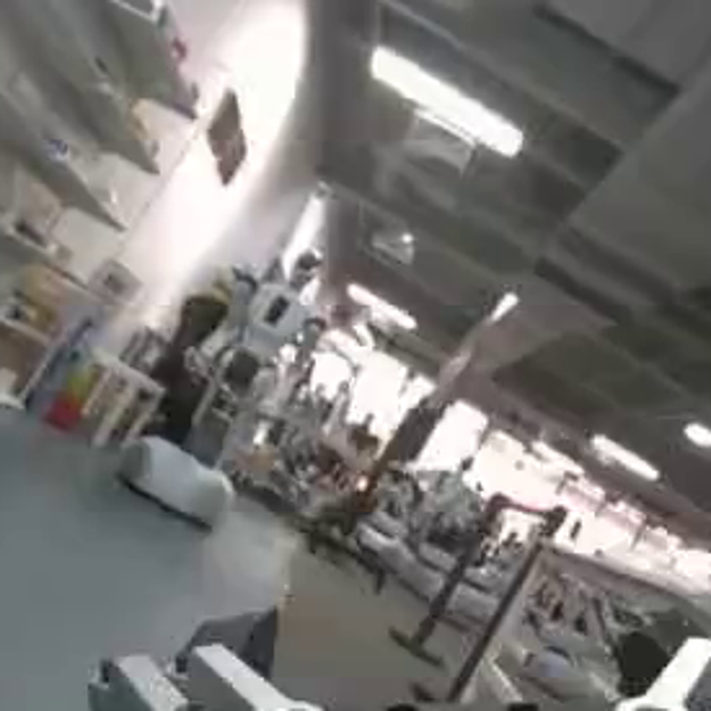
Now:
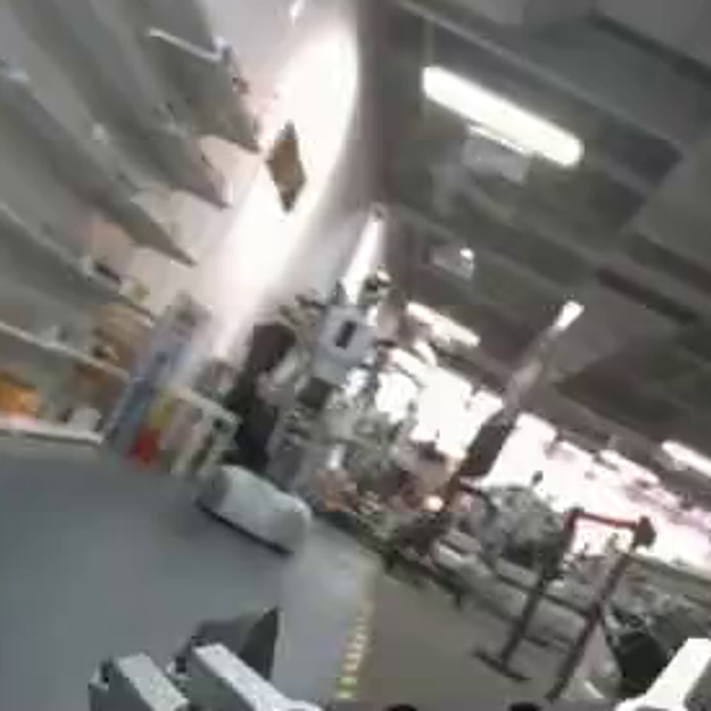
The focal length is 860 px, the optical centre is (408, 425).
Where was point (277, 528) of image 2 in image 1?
[199, 503]
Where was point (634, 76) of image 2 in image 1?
[578, 71]
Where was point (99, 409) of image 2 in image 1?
[16, 373]
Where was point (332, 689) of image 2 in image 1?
hidden
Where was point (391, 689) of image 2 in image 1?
[300, 667]
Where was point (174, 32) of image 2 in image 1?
out of view
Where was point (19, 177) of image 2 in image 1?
out of view
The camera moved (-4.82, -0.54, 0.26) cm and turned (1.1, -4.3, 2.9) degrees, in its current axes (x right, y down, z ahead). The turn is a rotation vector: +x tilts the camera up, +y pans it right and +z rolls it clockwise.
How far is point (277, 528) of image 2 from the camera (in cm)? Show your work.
Match in image 1: (199, 503)
Lens distortion: small
Without the rotation = (199, 503) rotated by (-1.1, 4.3, -2.9) degrees = (270, 527)
Disparity in x = 270 - 277 = -7 px, too small to triangulate
Estimated depth ≈ 440.6 cm
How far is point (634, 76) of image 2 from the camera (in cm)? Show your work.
Match in image 1: (578, 71)
Lens distortion: small
Without the rotation = (578, 71) rotated by (-1.1, 4.3, -2.9) degrees = (627, 74)
Disparity in x = 627 - 634 = -7 px, too small to triangulate
Estimated depth ≈ 463.2 cm
